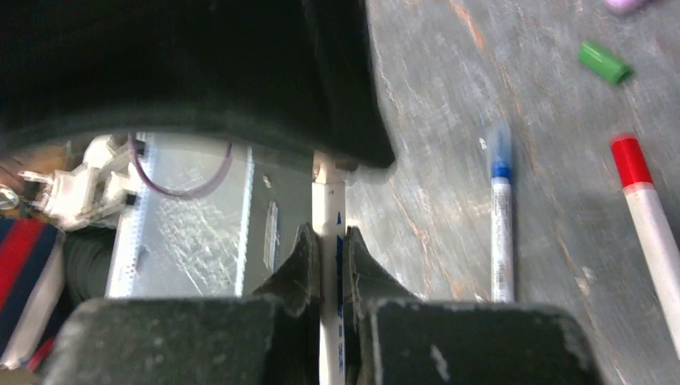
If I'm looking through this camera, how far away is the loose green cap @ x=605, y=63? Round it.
About 8 inches from the camera.

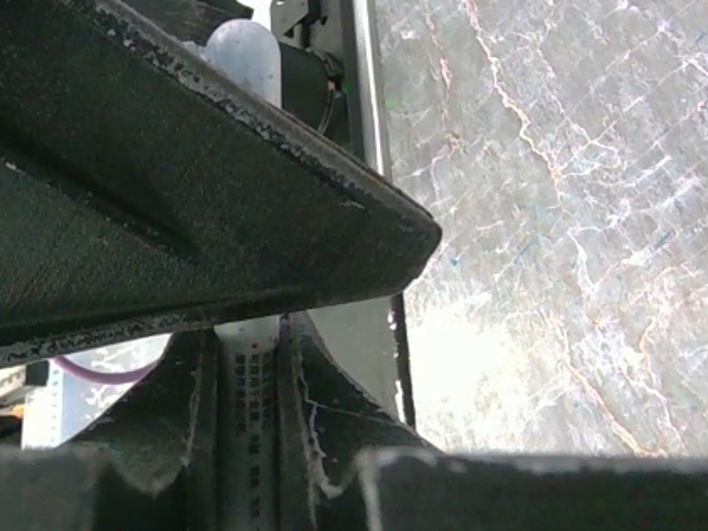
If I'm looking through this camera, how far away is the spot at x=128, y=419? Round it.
About 3 inches from the camera.

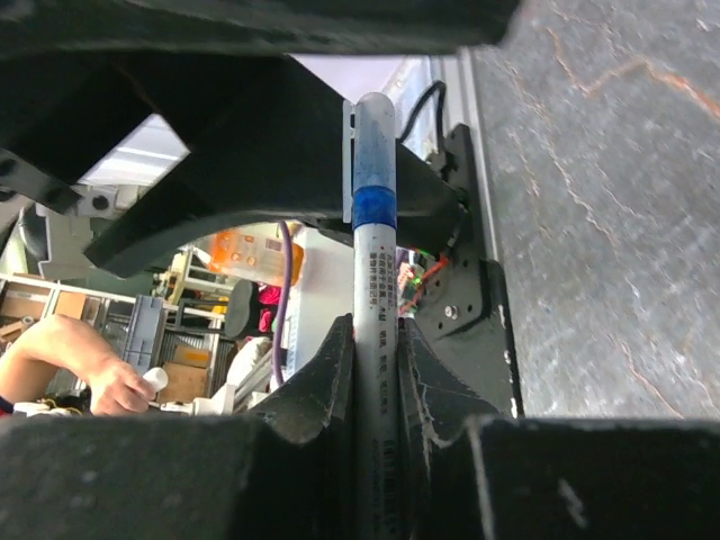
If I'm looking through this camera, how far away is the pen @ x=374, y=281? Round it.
About 5 inches from the camera.

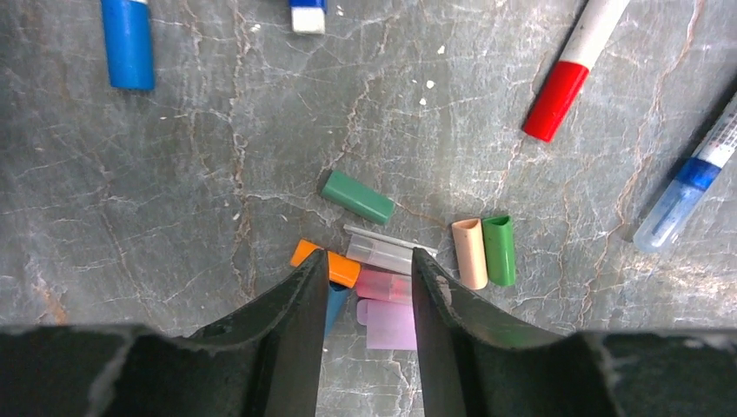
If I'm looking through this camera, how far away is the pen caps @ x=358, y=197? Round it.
About 6 inches from the camera.

